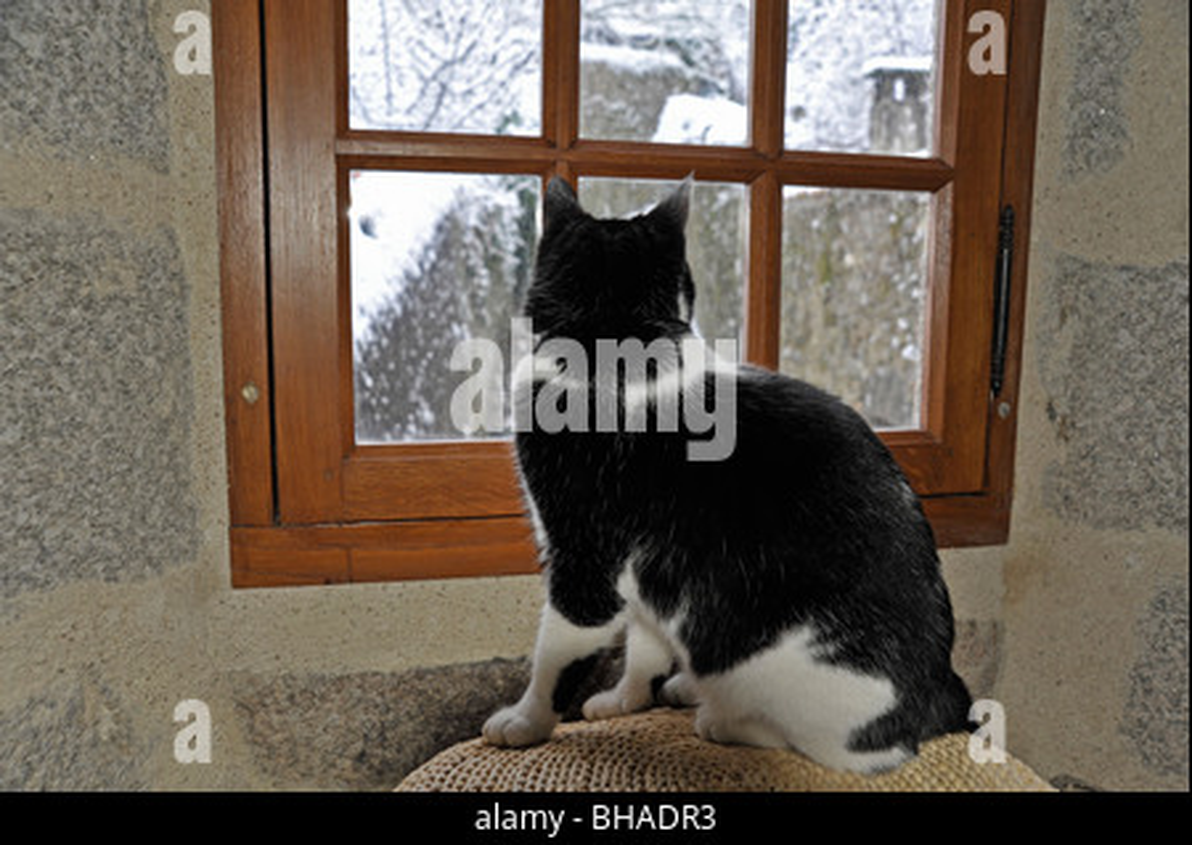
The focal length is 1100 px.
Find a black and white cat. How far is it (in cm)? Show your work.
Position in the image: (719, 536)
Endpoints: (549, 186), (883, 769)
Apparent size = √((883 - 549)² + (769 - 186)²) = 672 px
Physical size ≈ 40.6 cm
Distance from the camera = focal length · physical size / apparent size = 1100 · 40.6 / 672 = 66.5 cm
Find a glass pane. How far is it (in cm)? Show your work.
Position in the image: (433, 292)
Endpoints: (398, 441), (462, 176)
Apparent size = √((462 - 398)² + (441 - 176)²) = 273 px
Physical size ≈ 20.1 cm
Distance from the camera = focal length · physical size / apparent size = 1100 · 20.1 / 273 = 81.0 cm
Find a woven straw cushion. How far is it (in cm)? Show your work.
Position in the image: (695, 764)
Endpoints: (419, 769), (1050, 790)
Apparent size = √((1050 - 419)² + (790 - 769)²) = 631 px
Physical size ≈ 37.2 cm
Distance from the camera = focal length · physical size / apparent size = 1100 · 37.2 / 631 = 64.8 cm
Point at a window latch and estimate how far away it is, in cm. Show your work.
Position in the image: (1002, 300)
Endpoints: (997, 396), (1007, 207)
Apparent size = √((1007 - 997)² + (396 - 207)²) = 189 px
Physical size ≈ 14.2 cm
Distance from the camera = focal length · physical size / apparent size = 1100 · 14.2 / 189 = 82.6 cm
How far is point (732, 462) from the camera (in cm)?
65.9
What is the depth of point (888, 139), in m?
0.86
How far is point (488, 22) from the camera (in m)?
0.78
